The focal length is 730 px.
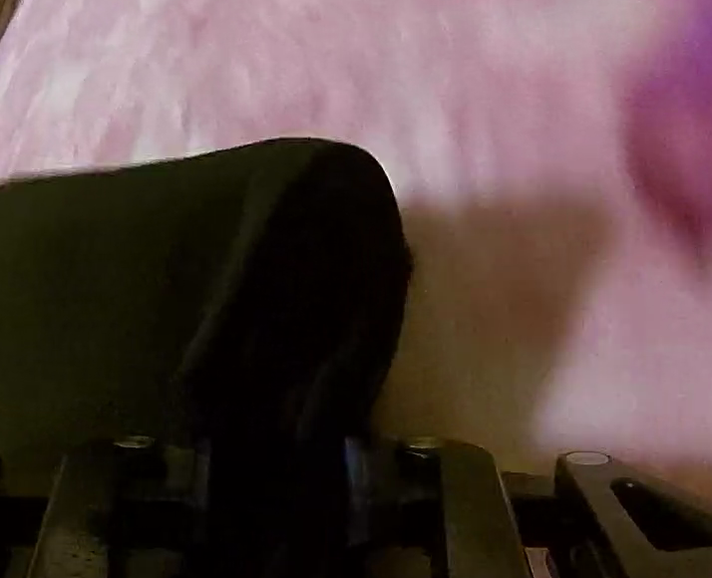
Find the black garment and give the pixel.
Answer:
(120, 295)

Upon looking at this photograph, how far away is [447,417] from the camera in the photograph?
0.16 metres

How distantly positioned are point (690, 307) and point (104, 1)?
45.1cm

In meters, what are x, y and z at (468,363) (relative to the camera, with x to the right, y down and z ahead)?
(0.025, 0.017, 0.164)

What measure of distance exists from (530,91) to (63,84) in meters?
0.39

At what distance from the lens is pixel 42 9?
573mm

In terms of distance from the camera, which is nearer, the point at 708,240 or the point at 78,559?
the point at 78,559

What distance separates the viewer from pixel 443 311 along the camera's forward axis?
0.17 m

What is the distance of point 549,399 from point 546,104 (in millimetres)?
69

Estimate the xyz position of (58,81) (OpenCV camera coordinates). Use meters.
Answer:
(-0.206, -0.144, 0.473)

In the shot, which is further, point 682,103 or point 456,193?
point 456,193

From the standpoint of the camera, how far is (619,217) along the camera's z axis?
0.480 ft

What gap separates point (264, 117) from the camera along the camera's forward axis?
0.26m

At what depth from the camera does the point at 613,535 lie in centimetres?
7.1

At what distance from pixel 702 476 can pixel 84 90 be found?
0.41 meters

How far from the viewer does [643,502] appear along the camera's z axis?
8.1 cm

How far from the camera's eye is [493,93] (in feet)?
0.59

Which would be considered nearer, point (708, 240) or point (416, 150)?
point (708, 240)
